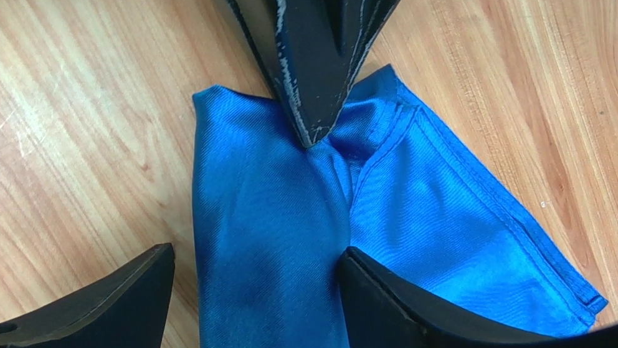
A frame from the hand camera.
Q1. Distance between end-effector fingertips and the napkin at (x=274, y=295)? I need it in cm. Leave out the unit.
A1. 1.7

